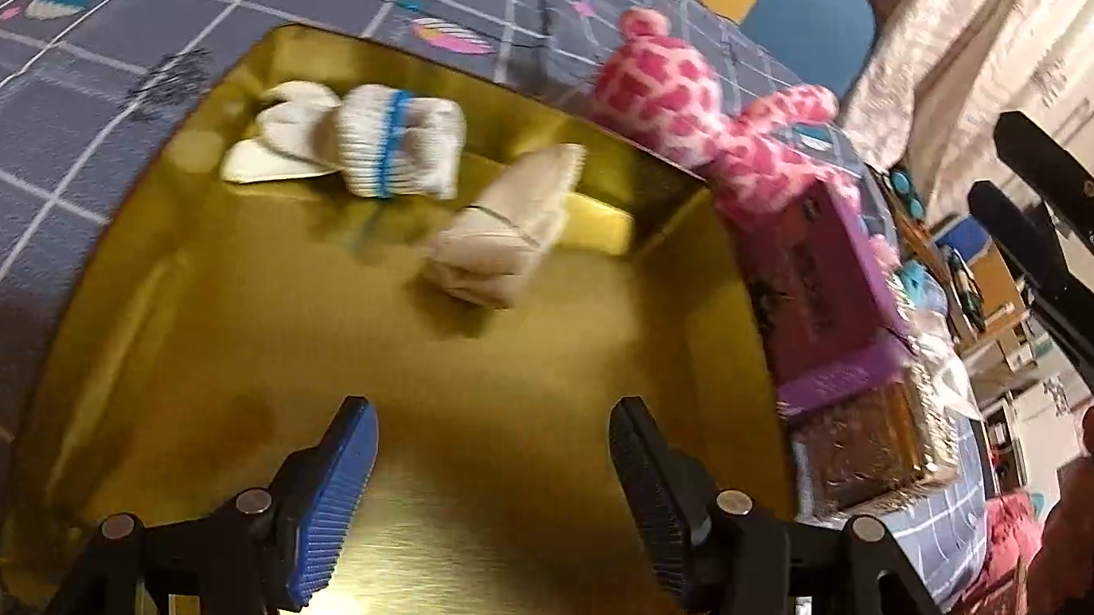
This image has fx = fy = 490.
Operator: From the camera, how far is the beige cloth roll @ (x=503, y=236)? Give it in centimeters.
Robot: 22.5 cm.
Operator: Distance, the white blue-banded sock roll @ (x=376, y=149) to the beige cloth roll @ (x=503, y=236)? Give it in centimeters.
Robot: 7.0 cm.
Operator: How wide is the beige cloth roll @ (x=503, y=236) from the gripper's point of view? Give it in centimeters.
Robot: 4.5 cm.
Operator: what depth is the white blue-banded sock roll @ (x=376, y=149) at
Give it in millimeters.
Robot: 203 mm.
